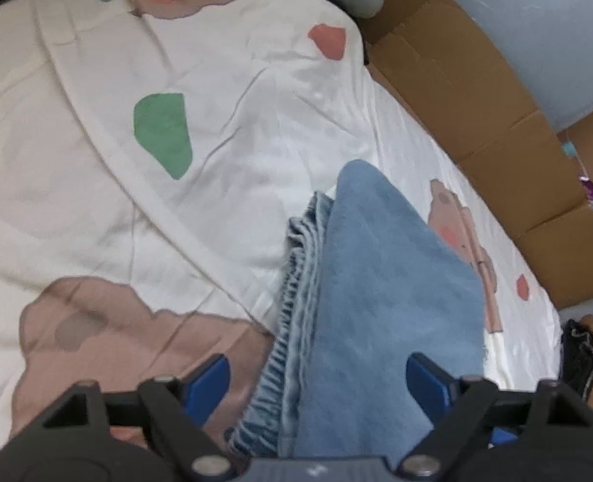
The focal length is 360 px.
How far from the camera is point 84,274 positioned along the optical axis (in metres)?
0.183

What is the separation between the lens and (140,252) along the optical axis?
0.209m

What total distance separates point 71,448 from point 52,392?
0.125 m

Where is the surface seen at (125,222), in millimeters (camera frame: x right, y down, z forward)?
(-109, -13, 210)

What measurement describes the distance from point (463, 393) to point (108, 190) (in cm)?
22.3

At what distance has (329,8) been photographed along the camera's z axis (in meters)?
0.427

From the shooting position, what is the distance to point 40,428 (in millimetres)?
61

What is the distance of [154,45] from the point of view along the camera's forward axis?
277 millimetres

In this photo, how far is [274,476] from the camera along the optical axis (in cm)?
5.4

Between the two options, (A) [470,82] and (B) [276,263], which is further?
(A) [470,82]

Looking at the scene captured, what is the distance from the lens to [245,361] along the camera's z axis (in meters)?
0.220

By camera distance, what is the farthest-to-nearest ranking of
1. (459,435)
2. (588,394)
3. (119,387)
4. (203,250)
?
1. (588,394)
2. (203,250)
3. (119,387)
4. (459,435)

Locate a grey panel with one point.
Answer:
(577, 17)

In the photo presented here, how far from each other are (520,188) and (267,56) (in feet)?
1.884

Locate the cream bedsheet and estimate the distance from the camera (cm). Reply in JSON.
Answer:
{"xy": [78, 186], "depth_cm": 19.8}

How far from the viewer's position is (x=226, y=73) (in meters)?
0.309

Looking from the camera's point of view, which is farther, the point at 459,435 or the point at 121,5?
the point at 121,5

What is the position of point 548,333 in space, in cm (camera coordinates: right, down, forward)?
(53.3, 18.7, 60.6)

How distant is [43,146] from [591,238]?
897 millimetres
